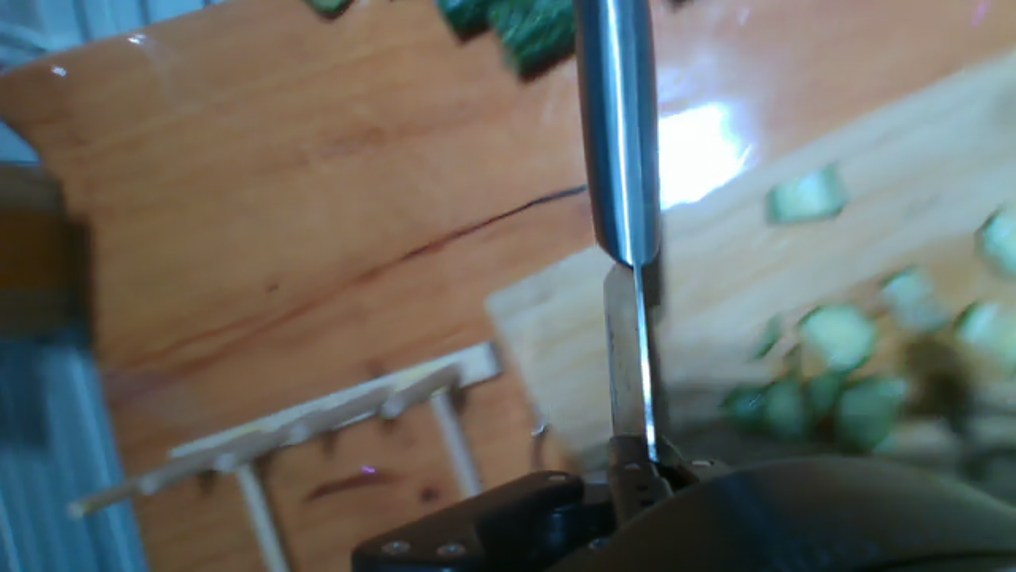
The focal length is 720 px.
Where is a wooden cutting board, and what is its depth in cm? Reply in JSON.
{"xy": [926, 156], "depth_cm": 34.2}
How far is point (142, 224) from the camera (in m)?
0.456
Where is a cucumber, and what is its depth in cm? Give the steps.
Position in the image: (837, 331)
Endpoints: (819, 354), (860, 313)
Apparent size = sqrt((860 - 819)^2 + (354 - 313)^2) = 58 px
Physical size ≈ 2.8 cm
Distance from the camera = focal length * physical size / apparent size = 720 * 2.8 / 58 = 34.8 cm
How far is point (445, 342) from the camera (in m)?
0.415
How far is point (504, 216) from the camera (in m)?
0.407
